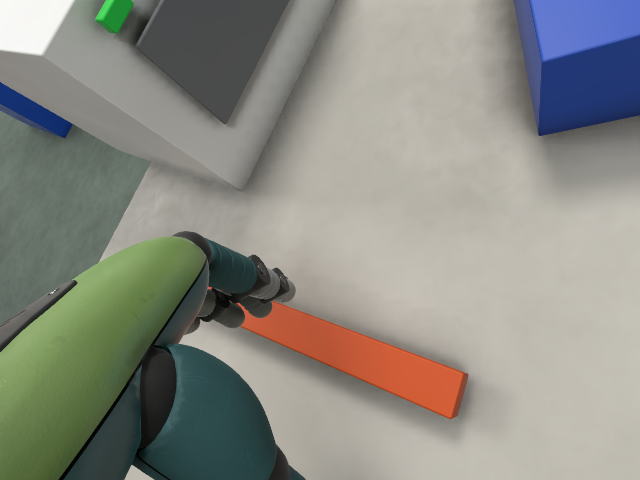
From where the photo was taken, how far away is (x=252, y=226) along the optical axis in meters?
0.481

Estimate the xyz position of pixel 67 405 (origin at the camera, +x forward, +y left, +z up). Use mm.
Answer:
(69, 44, -29)

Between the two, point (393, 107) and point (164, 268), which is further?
point (393, 107)

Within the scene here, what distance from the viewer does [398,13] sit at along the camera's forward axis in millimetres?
484

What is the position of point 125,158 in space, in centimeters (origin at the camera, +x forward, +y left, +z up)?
(215.6, 106.0, 44.4)

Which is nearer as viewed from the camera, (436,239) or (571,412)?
(571,412)

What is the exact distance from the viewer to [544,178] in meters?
0.349

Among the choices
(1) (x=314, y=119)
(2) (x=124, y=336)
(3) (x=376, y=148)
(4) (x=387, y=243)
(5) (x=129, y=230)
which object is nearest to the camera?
(2) (x=124, y=336)

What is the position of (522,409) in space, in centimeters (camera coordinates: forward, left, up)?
(30.4, -15.5, -13.0)

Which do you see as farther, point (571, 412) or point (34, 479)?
point (571, 412)

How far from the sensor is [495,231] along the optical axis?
0.353 meters

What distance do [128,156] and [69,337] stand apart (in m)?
2.344

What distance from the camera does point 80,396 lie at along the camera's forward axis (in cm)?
7.1

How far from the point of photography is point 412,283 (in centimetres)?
37.2

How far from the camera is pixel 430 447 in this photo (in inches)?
12.73

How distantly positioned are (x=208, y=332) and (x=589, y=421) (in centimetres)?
36.9

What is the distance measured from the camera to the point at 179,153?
437 millimetres

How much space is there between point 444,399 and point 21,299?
2566mm

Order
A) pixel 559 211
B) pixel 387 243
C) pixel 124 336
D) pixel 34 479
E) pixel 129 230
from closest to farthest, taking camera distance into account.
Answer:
pixel 34 479 < pixel 124 336 < pixel 559 211 < pixel 387 243 < pixel 129 230

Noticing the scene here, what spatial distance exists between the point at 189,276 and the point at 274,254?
33.8cm

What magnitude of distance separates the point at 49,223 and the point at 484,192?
8.477 feet

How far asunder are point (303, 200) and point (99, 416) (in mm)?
395

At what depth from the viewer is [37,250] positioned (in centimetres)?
226.1
